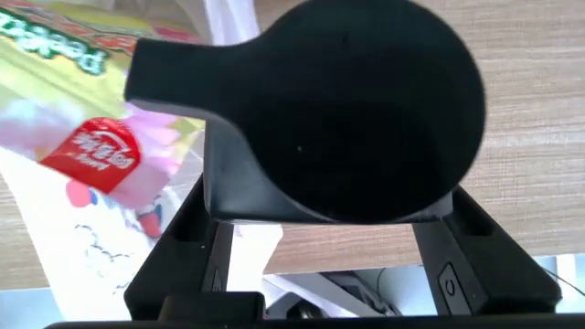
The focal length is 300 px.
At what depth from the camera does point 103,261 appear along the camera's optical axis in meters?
0.274

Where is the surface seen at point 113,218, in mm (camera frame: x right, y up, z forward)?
(-164, -52, 277)

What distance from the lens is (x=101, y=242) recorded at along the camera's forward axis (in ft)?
0.895

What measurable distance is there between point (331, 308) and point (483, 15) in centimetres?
71.7

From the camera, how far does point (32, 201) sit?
0.807ft

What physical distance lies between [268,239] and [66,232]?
178mm

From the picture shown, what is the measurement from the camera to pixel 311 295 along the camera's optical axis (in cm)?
73.4

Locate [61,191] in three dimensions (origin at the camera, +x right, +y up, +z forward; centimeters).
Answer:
(-19.7, -2.4, 25.6)

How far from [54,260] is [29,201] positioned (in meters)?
0.055

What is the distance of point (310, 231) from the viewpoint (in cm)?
31.0

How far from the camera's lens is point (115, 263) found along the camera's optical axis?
0.906 ft

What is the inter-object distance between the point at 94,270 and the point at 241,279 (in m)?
0.134

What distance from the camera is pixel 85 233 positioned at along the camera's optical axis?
0.878ft

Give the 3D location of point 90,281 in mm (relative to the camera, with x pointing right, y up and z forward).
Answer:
(-182, -108, 271)

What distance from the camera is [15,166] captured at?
0.778 ft

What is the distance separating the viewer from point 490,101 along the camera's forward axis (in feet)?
0.834
